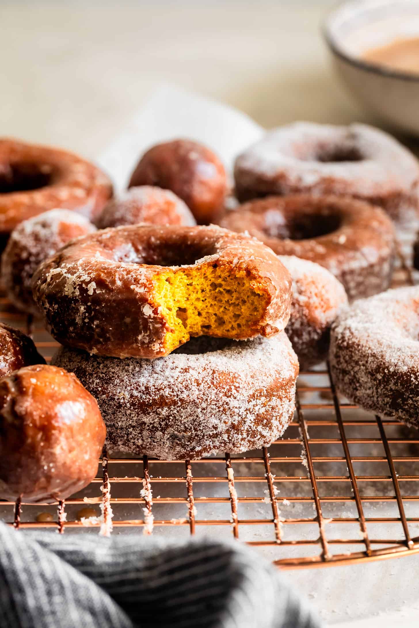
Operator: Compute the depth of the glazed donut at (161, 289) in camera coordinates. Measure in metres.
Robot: 0.368 metres.
